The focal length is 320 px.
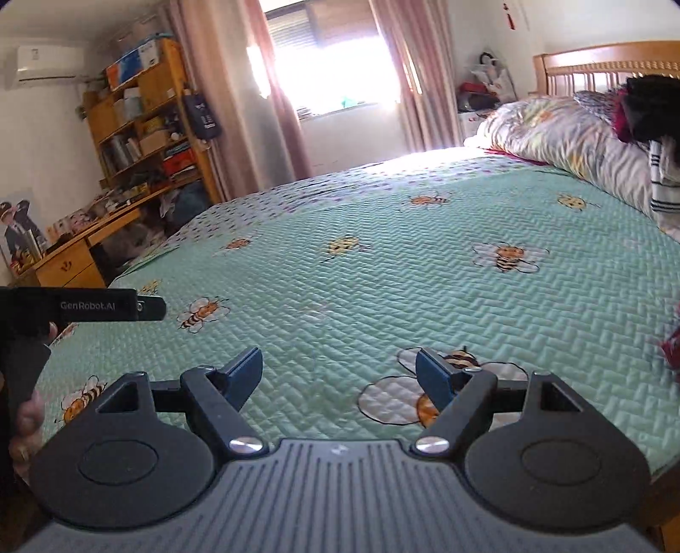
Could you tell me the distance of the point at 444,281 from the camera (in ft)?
1.47

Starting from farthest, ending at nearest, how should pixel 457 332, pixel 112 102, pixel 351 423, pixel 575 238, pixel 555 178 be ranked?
pixel 112 102 → pixel 555 178 → pixel 575 238 → pixel 457 332 → pixel 351 423

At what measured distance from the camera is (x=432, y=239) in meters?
0.58

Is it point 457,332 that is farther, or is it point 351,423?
point 457,332

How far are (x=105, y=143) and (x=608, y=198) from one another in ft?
10.37

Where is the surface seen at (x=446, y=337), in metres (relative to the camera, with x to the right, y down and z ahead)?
(0.118, 0.067, 0.340)

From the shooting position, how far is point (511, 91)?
1.83 metres

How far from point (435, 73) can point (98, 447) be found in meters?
2.64

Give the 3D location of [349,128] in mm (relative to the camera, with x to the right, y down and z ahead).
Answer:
(69, -1206, 2365)

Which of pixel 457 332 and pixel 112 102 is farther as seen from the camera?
pixel 112 102

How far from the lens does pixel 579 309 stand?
0.992ft

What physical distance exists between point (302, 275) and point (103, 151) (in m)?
2.65

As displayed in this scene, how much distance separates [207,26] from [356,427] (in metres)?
2.91

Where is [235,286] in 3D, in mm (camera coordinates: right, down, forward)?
(-217, 16, 625)

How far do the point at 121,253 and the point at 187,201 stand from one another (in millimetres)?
666

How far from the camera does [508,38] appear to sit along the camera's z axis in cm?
155.1

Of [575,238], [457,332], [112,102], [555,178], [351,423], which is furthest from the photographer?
[112,102]

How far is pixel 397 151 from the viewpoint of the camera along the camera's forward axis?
2.41m

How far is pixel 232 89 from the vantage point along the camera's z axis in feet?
6.76

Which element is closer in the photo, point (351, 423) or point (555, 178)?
point (351, 423)

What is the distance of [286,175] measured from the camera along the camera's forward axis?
2.39 metres

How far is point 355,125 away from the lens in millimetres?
2354

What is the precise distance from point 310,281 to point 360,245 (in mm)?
148
